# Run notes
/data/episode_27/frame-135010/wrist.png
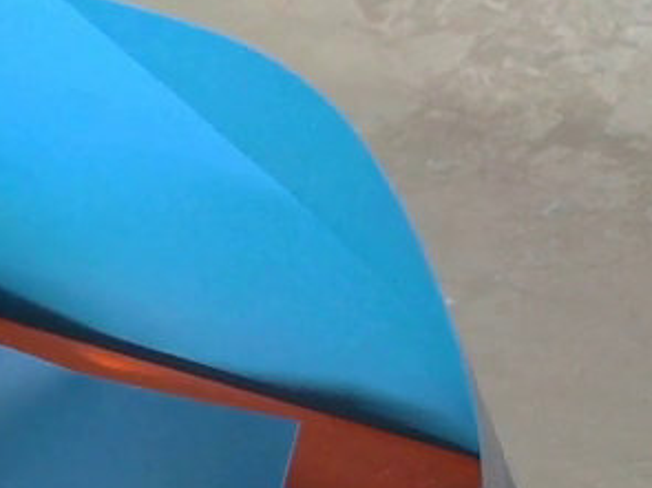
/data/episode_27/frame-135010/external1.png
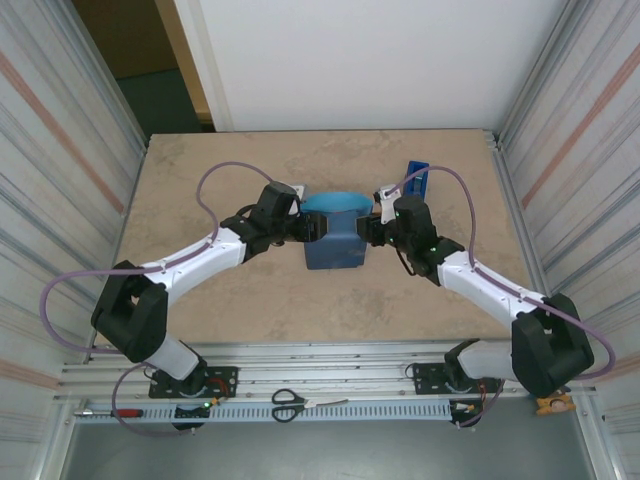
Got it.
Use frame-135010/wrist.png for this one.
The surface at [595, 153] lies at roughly 33 centimeters from the camera.
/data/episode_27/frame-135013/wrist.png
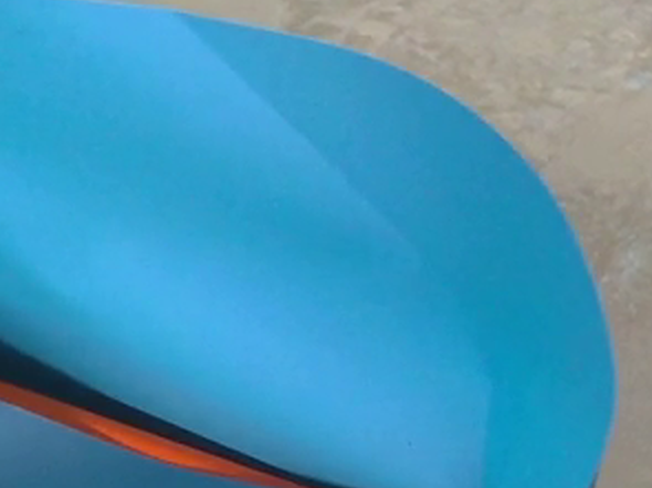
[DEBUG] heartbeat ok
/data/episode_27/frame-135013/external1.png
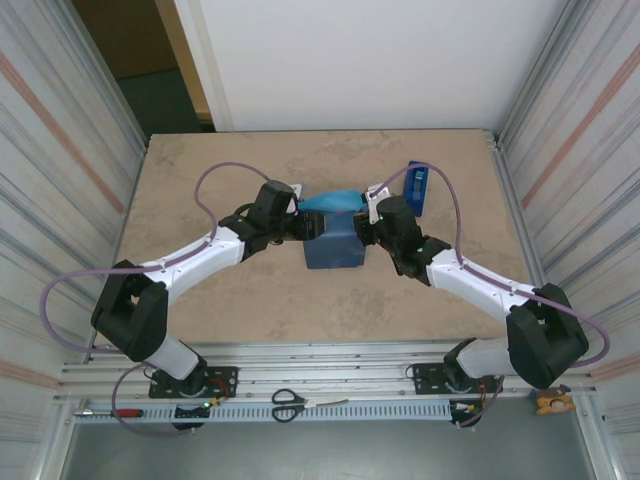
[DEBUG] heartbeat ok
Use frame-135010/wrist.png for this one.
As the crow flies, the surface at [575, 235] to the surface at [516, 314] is 4 centimeters.
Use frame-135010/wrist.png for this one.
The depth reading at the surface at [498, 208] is 33 centimeters.
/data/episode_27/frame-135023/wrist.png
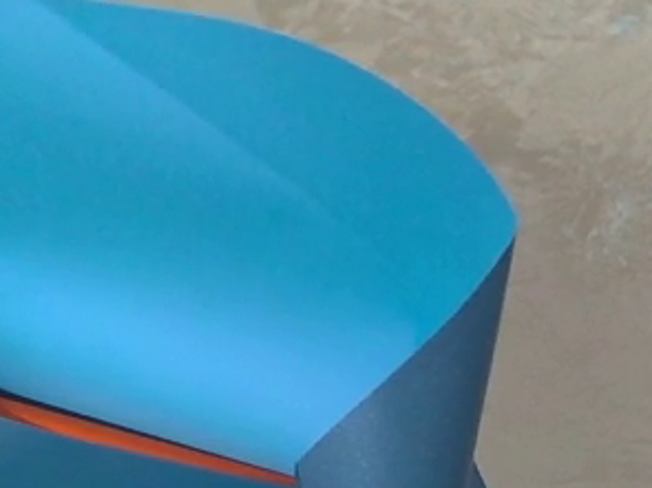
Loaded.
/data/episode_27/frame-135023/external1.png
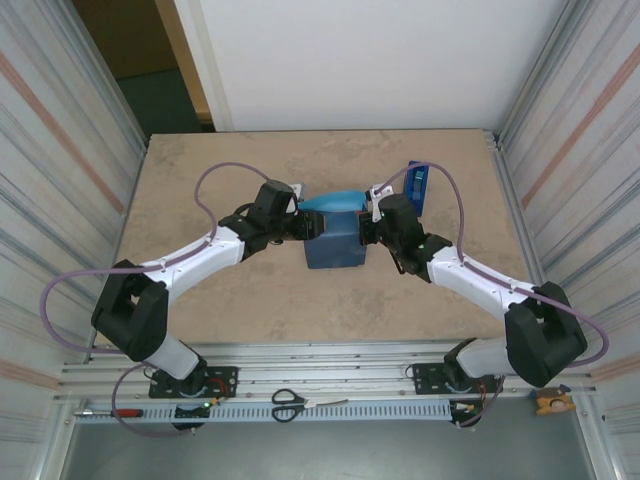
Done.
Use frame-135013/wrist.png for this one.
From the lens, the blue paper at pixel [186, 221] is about 11 centimeters away.
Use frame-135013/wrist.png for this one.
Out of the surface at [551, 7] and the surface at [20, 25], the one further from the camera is the surface at [551, 7].
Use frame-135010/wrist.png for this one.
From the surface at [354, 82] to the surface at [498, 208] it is 10 centimeters.
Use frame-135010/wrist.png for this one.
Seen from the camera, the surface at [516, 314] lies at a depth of 30 centimeters.
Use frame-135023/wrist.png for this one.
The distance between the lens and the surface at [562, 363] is 27 centimeters.
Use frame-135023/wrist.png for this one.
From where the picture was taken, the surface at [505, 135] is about 34 centimeters away.
